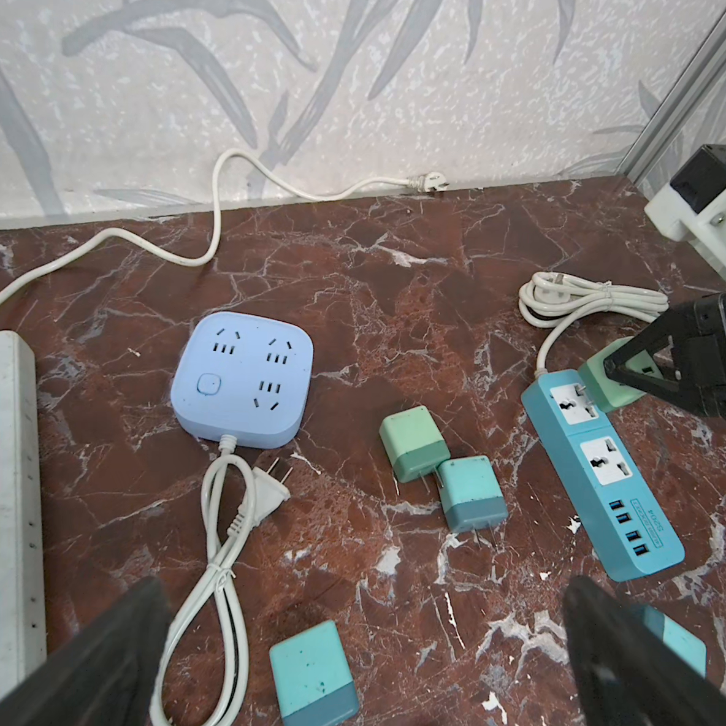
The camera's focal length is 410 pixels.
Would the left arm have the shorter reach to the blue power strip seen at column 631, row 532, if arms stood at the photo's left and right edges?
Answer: No
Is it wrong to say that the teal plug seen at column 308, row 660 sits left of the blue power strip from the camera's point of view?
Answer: No
